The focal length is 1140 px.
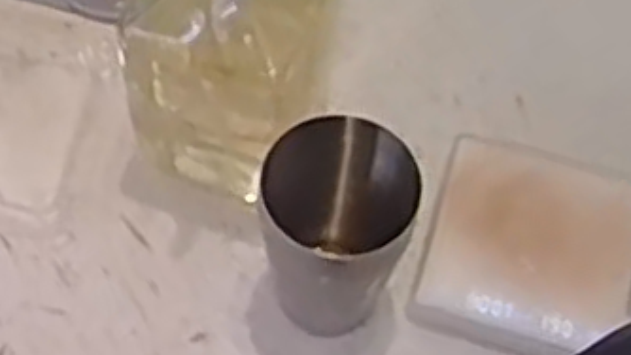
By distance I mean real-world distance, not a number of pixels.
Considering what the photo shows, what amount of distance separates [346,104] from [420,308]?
14.8 centimetres

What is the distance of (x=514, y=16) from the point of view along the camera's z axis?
2.511ft

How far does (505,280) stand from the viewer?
655 millimetres

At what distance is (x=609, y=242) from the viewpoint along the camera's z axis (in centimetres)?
66.2

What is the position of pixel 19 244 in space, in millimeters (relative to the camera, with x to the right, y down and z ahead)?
(-179, 40, 676)

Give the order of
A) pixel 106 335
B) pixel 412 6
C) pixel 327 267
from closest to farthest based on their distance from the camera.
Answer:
pixel 327 267, pixel 106 335, pixel 412 6

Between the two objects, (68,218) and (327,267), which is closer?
(327,267)

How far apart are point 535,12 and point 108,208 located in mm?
312

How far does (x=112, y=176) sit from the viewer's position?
2.282 feet

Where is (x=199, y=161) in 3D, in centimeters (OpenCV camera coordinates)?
(-6.9, -0.9, 67.2)

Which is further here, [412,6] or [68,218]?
[412,6]

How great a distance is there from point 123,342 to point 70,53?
7.92 inches

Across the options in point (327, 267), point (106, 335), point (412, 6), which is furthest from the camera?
point (412, 6)

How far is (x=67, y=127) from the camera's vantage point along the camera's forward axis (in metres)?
0.70

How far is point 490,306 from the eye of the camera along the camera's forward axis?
650 mm

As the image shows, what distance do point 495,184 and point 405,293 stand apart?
3.28 inches

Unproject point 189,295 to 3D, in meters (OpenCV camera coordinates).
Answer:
(-0.074, 0.069, 0.663)

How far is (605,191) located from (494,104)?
9.7cm

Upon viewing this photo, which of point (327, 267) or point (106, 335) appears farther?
point (106, 335)

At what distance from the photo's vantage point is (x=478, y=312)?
2.130 ft

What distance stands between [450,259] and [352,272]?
0.365 feet

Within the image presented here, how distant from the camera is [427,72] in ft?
2.46

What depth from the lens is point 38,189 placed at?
687 millimetres
